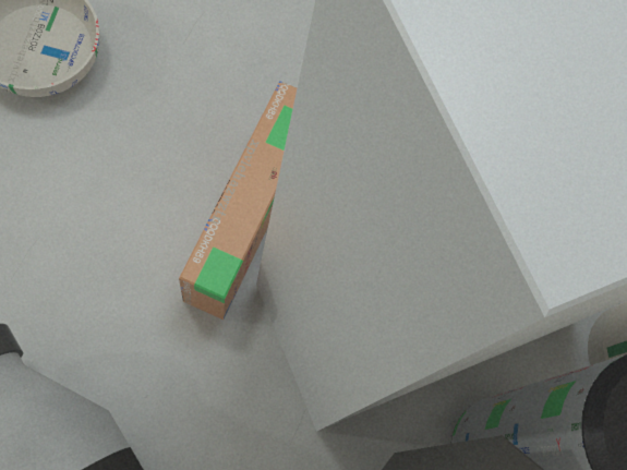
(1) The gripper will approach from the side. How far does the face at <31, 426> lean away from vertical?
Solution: Approx. 57 deg.
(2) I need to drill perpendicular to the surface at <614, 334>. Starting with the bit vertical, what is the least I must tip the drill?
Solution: Approx. 90 deg.
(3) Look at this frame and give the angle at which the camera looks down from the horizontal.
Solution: Approx. 70 deg.
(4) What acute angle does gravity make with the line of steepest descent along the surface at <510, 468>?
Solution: Approx. 90 deg.
